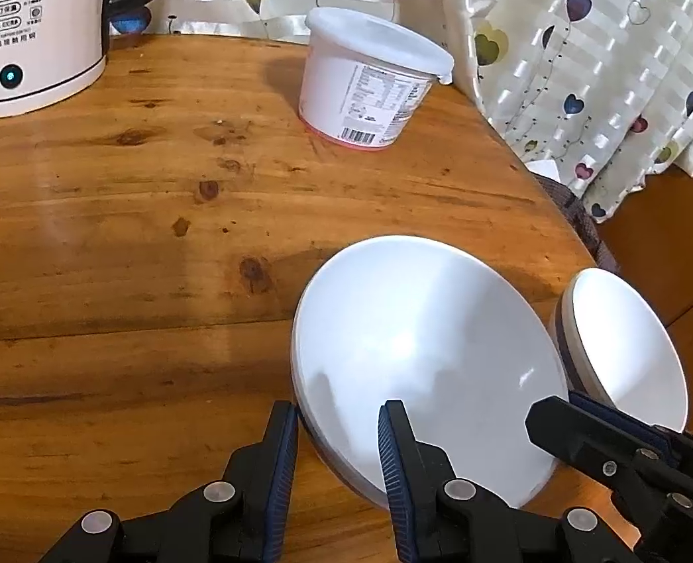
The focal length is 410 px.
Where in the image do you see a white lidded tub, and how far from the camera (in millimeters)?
(369, 78), 257 millimeters

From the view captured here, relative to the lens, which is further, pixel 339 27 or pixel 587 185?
pixel 587 185

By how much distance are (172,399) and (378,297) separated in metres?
0.10

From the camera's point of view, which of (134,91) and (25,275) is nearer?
(25,275)

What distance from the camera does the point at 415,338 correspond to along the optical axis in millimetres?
171

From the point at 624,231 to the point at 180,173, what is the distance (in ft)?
3.22

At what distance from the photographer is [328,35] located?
24.0cm

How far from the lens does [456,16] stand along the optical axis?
0.40 metres

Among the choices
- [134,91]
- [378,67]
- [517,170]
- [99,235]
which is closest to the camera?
[99,235]

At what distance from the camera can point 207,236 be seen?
0.693 ft

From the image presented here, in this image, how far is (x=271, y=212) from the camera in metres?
0.24

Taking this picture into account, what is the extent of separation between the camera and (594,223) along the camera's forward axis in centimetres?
88.6

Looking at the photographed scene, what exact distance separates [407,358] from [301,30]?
471 millimetres

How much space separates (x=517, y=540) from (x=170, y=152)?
273mm

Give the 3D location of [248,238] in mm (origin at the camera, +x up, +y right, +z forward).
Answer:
(24, -54, 220)

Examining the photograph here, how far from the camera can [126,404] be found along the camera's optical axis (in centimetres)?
14.4

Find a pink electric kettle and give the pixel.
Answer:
(25, 5)

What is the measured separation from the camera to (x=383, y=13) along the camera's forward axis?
1.548 feet

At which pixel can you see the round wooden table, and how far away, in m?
(71,277), 0.168 m

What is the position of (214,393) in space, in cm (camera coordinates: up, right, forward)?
(-4.7, -5.6, 16.1)
